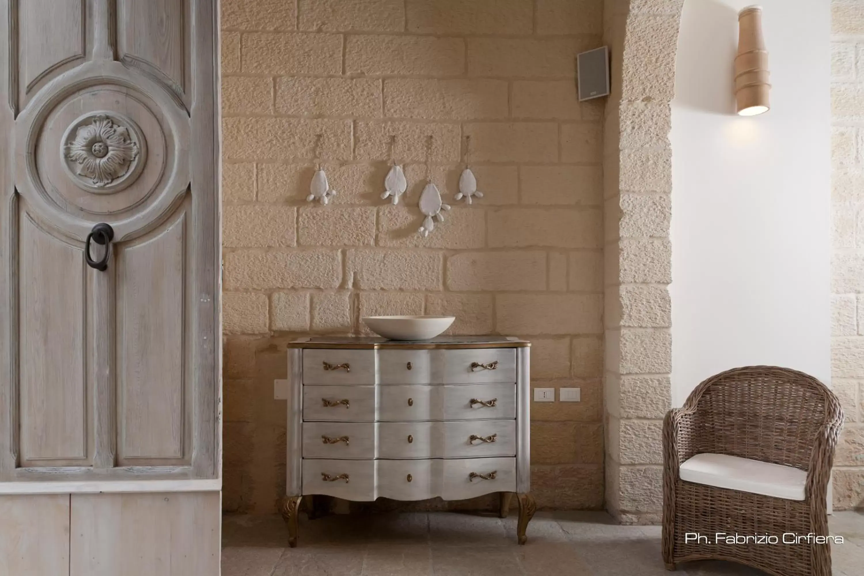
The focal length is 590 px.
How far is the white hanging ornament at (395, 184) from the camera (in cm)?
320.9
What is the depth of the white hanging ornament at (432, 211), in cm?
321.9
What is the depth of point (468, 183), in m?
3.221
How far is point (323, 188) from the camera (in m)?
3.176
